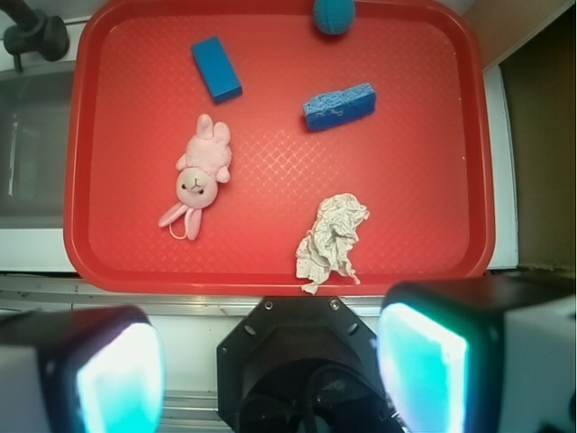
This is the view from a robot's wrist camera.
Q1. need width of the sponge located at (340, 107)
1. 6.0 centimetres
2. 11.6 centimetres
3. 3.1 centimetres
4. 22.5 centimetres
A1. 3. 3.1 centimetres

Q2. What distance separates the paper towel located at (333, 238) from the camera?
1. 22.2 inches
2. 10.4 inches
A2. 2. 10.4 inches

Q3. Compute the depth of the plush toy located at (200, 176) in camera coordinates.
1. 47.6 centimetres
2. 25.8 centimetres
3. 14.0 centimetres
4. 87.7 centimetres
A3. 2. 25.8 centimetres

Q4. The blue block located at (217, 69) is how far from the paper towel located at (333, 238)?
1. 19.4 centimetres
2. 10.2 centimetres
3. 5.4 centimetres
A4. 1. 19.4 centimetres

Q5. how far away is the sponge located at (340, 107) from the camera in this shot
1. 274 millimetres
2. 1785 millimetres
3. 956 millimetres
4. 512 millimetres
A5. 1. 274 millimetres

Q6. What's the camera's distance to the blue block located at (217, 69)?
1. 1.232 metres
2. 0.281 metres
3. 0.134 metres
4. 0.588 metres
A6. 2. 0.281 metres

